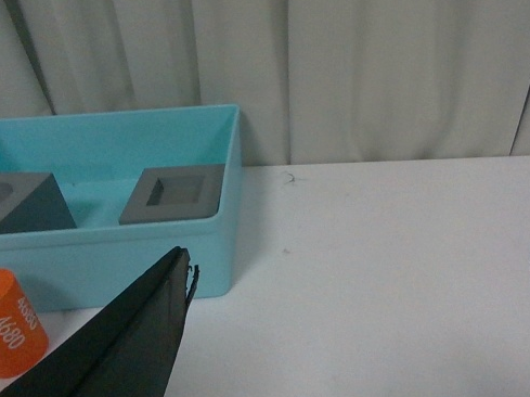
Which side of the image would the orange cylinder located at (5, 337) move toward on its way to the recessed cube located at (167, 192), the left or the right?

right

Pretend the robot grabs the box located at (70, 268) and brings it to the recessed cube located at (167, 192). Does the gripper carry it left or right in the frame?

right

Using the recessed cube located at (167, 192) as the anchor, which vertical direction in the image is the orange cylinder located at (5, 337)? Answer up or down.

down

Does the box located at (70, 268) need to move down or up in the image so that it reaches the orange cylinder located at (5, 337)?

down

